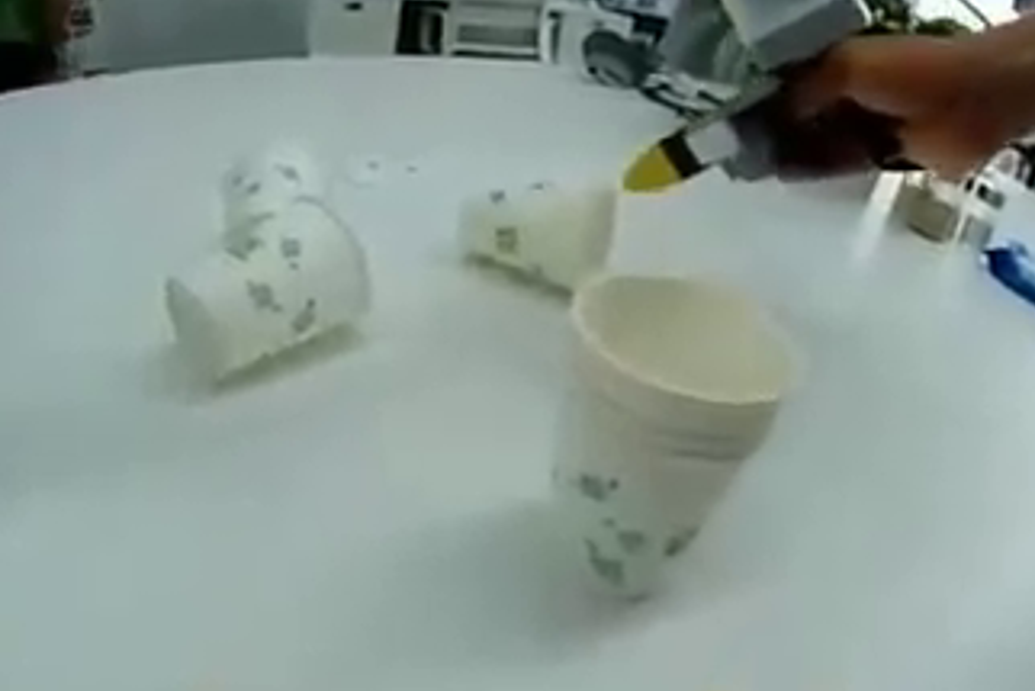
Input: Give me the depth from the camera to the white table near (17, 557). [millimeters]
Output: ~217 mm
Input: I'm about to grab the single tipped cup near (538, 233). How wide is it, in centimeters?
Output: ~6.5 cm
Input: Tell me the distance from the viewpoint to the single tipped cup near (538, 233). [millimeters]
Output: ~419 mm
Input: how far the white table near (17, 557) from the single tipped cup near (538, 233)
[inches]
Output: ~13.4 in
